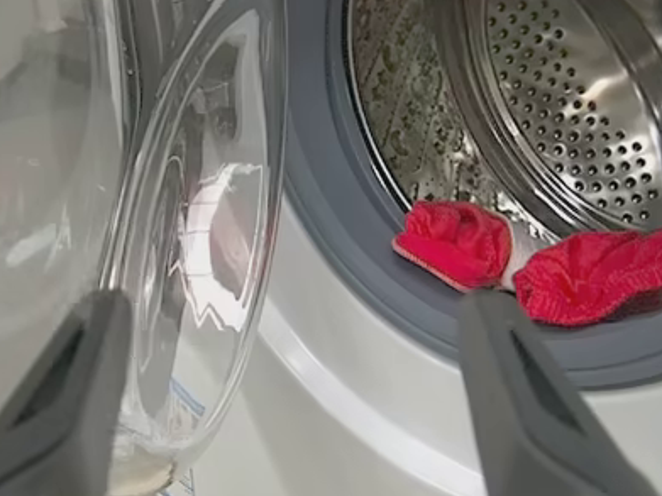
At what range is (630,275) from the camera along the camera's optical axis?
1.575 feet

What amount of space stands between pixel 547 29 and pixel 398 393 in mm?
423

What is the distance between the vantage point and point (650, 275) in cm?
47.3

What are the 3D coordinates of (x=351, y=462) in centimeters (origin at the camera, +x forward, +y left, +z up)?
(56.0, -1.2, -14.4)

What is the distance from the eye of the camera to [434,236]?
532mm

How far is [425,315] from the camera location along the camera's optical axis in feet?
1.646

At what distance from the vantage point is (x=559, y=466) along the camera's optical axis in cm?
8.0

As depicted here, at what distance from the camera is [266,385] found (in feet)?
1.942

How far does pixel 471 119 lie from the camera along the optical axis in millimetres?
842

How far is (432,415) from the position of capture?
20.46 inches

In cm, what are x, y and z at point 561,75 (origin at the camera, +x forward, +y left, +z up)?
(79.7, -21.4, 16.2)

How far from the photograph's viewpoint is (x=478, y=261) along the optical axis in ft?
1.687

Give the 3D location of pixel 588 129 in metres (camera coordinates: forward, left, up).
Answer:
(0.797, -0.238, 0.111)
